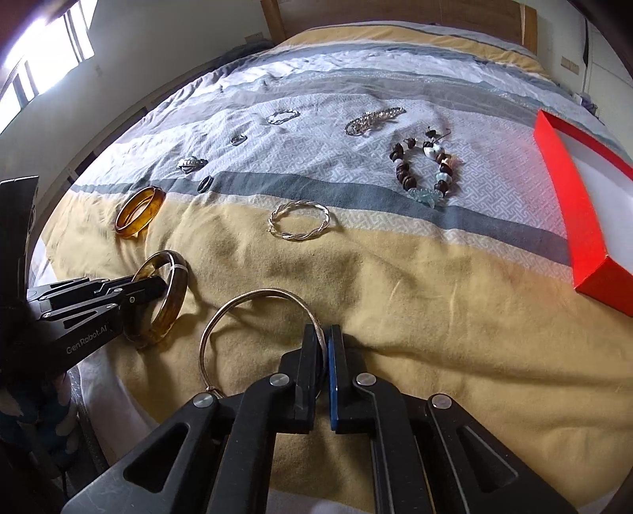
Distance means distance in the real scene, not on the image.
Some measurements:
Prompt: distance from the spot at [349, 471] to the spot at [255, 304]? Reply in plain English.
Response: Roughly 9.5cm.

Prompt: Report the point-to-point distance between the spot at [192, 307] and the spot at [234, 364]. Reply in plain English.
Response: They're about 4.8cm apart.

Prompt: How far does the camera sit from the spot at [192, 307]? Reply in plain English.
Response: 13.2cm from the camera.

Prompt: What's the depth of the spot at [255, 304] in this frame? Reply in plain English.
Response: About 12.6cm.

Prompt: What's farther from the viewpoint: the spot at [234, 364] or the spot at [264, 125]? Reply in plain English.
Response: The spot at [264, 125] is farther.

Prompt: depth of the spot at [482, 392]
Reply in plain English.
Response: 8.3cm or so.

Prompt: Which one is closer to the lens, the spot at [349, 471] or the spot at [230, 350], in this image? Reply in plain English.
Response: The spot at [349, 471] is the nearer one.

